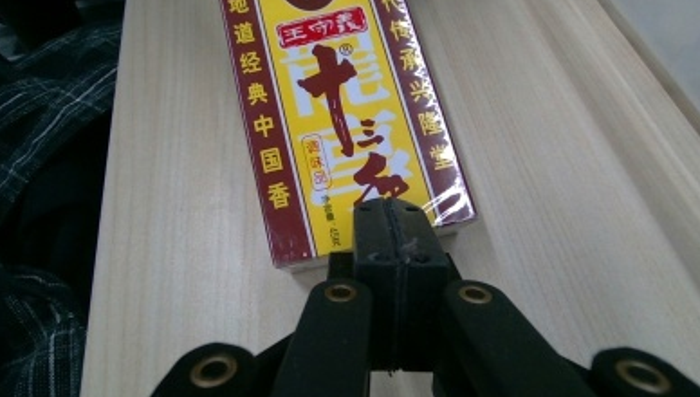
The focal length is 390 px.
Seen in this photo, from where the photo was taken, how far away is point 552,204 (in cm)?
13.5

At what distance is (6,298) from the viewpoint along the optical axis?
15.9 cm

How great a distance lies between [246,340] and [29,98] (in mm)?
200

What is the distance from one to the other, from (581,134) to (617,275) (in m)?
0.05

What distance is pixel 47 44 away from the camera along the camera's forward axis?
0.27m

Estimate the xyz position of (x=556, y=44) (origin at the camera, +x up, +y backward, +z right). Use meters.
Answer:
(0.066, -0.168, 0.088)

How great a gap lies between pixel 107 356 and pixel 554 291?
0.473ft

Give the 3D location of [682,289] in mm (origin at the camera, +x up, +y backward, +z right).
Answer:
(-28, -119, 101)

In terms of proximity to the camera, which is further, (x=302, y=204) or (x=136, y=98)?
(x=136, y=98)

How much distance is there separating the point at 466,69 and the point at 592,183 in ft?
0.22

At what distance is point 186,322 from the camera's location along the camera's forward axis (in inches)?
5.04

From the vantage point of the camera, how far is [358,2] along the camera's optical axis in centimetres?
12.0

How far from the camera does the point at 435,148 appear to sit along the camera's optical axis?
11.1cm

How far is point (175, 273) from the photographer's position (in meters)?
0.14

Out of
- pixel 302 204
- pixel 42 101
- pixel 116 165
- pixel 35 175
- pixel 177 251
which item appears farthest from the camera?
pixel 42 101

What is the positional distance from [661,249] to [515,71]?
8.5 cm

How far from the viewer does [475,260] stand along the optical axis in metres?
0.13

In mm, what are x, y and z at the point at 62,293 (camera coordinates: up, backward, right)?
(-40, -163, -122)

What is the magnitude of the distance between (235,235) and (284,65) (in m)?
0.06

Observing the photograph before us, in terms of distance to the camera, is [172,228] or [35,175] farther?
[35,175]

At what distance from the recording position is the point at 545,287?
12.2 centimetres

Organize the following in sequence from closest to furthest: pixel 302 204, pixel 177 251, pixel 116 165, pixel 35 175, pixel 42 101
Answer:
pixel 302 204 → pixel 177 251 → pixel 116 165 → pixel 35 175 → pixel 42 101

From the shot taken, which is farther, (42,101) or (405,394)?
(42,101)
